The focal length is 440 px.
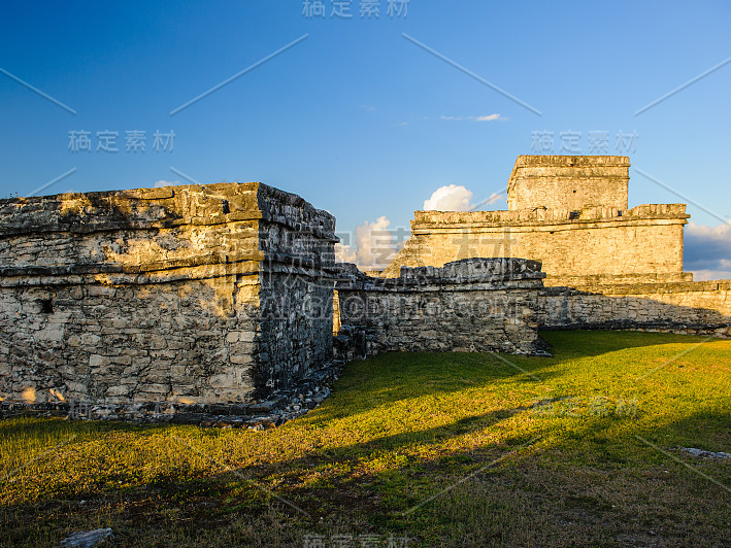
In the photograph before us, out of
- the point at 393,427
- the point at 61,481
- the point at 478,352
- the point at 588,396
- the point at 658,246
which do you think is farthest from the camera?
the point at 658,246

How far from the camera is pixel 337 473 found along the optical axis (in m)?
4.54

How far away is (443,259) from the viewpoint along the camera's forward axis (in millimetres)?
21639

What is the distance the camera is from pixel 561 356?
11476 millimetres

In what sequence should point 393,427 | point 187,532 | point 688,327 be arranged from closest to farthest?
point 187,532 → point 393,427 → point 688,327

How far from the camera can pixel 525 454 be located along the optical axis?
16.3ft

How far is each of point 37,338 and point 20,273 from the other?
43.3 inches

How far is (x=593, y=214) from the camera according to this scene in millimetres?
20588

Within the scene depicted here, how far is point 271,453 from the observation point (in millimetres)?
5062

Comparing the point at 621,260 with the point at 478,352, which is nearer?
the point at 478,352

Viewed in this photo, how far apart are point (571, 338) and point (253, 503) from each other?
1357 cm

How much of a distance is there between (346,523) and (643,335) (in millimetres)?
15678

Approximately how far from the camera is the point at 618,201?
76.3 feet

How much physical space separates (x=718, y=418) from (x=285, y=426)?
597 cm

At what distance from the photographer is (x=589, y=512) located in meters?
3.73

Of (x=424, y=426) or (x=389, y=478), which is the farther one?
(x=424, y=426)

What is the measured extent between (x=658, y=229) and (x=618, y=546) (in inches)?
799

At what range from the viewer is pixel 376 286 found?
12.5 metres

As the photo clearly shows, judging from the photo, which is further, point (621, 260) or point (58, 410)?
point (621, 260)

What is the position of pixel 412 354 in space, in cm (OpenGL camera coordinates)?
(126, -217, -1184)

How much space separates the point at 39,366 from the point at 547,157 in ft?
75.7

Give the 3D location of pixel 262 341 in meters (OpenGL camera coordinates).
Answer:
(-1.53, -1.00, -6.50)

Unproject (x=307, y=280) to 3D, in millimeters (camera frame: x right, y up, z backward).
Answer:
(-1100, -129, -8360)
